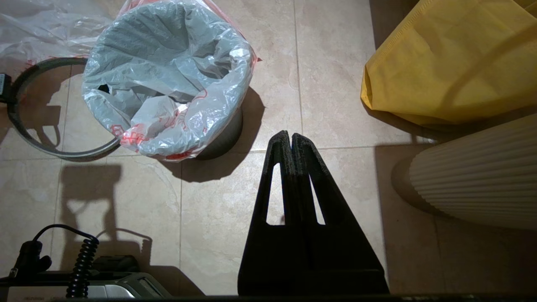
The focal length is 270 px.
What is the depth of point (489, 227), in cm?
63.8
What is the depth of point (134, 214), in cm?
64.9
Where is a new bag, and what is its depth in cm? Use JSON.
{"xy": [168, 83], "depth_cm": 54.9}
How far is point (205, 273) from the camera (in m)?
0.622
